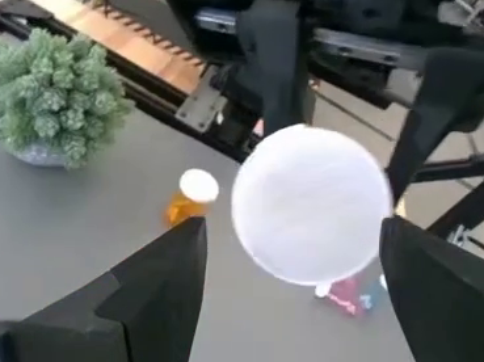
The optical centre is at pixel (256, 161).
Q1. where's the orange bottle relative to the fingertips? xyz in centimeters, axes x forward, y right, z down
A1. (36.5, -7.8, 1.8)

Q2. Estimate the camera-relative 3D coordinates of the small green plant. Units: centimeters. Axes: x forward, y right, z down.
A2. (39.5, -18.4, -5.1)

